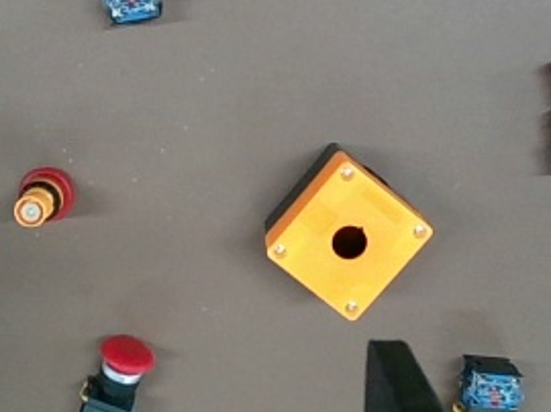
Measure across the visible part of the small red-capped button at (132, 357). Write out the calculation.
True size ≈ 3.8 cm
Edges: (103, 343), (152, 368)
Size in pixels = √((152 - 103)² + (368 - 343)²) = 55 px
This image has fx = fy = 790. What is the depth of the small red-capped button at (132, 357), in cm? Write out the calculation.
Distance from the camera = focal length × true size / size in pixels = 790 × 3.8 / 55 = 54.6 cm
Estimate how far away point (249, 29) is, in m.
0.532
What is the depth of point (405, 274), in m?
0.551
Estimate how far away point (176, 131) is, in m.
0.544
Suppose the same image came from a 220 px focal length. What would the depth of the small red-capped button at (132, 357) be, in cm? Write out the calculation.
Distance from the camera = focal length × true size / size in pixels = 220 × 3.8 / 55 = 15.2 cm
